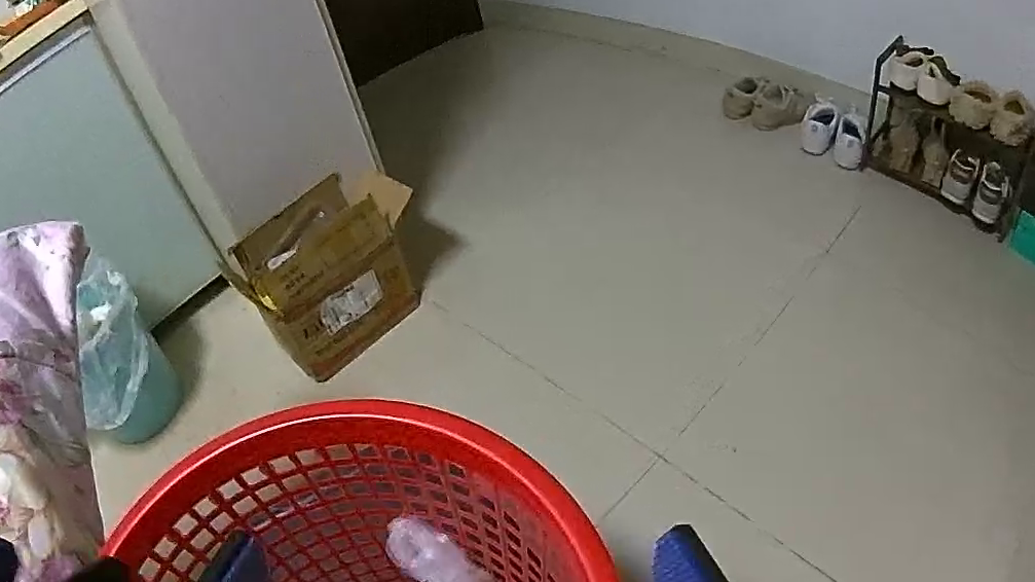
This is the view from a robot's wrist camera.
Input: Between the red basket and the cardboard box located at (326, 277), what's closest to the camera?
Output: The red basket
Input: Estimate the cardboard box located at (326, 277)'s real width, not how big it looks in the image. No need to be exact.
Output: 12 inches
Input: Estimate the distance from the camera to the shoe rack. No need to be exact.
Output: 42 inches
